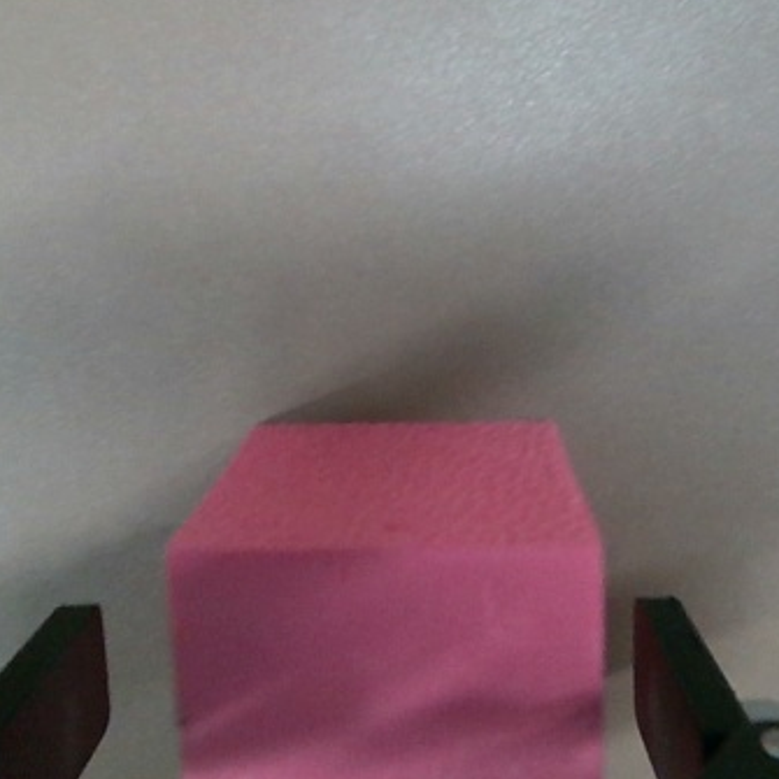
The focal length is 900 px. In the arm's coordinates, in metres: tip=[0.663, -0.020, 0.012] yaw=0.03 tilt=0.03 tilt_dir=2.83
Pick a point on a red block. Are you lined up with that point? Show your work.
Red block: at (384, 642)
Where the gripper would land: (372, 612)
Gap right in the picture: about 0.005 m
Gap up in the picture: about 0.016 m (measured in the arm's xy plane; from this camera angle, the point appears below the landing spot)
Picture right, in the arm's axes = (cos(yaw), sin(yaw)) = (cos(0.03), sin(0.03)) = (1.000, 0.030)
Picture up, in the arm's axes = (-sin(yaw), cos(yaw)) = (-0.030, 1.000)
Move = gap right * picture right + gap up * picture up = 0.005 * (1.000, 0.030) + 0.016 * (-0.030, 1.000) = (0.005, 0.016) m
Goal = tip + move = (0.663, -0.020) + (0.005, 0.016) = (0.668, -0.004) m
Length of the move = sqrt(0.005^2 + 0.016^2) = 0.017 m
Lined up (within 0.02 m)? 0.017 < 0.02, so yes
